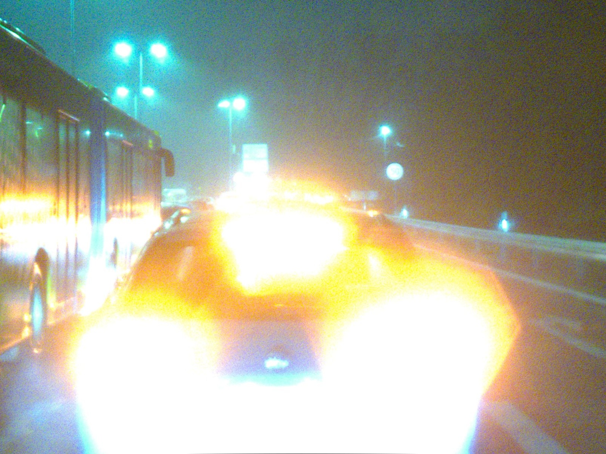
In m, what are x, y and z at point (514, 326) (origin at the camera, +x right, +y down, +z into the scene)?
(2.61, 1.21, 15.99)

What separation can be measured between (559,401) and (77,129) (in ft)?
19.1

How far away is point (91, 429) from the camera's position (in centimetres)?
589

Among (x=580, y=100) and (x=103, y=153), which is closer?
(x=103, y=153)

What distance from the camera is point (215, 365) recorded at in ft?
16.8

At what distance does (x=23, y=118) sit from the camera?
1036 cm

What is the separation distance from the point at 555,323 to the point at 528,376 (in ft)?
17.3

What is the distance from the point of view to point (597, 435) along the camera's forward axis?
866 centimetres

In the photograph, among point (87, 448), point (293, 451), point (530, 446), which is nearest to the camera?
point (293, 451)

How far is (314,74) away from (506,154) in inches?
2184

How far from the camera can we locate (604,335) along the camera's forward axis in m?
15.0

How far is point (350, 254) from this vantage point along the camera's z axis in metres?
5.45

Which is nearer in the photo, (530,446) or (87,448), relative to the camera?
(87,448)

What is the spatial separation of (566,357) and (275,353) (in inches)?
332

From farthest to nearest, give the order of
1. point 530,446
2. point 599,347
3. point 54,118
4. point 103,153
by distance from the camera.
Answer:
point 103,153
point 599,347
point 54,118
point 530,446

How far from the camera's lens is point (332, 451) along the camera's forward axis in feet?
16.7

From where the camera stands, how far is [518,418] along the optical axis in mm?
9205

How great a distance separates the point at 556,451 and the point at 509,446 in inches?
11.5

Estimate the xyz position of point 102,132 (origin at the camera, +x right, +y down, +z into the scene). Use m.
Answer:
(-2.35, -1.11, 15.22)

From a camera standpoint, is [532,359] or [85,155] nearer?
[532,359]

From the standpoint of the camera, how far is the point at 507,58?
174ft

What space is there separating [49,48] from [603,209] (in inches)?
1082

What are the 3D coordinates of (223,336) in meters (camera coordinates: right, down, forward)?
(-0.32, 0.44, 5.21)
